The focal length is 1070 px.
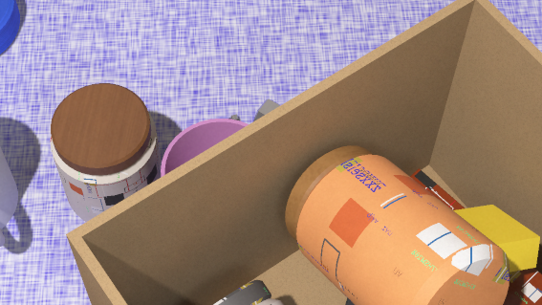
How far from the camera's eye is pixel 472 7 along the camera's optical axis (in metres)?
0.69

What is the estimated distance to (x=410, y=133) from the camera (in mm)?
788

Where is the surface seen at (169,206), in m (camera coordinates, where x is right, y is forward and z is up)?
(-0.060, 0.635, -0.032)

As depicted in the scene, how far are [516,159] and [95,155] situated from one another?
29.4 cm

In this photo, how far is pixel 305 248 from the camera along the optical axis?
689 mm

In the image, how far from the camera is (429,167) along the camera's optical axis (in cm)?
86.6

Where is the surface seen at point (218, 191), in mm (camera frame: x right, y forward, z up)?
(-32, 660, -24)

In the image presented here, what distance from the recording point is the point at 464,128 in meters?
0.78

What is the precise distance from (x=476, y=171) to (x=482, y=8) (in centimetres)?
16.5

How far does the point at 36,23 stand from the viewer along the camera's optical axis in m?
0.94

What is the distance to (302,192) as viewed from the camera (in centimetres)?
68.9

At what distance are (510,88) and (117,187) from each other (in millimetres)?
287

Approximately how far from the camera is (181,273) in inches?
28.44

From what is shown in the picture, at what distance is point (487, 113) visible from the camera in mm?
742

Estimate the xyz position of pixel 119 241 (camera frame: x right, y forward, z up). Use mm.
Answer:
(-88, 629, -52)
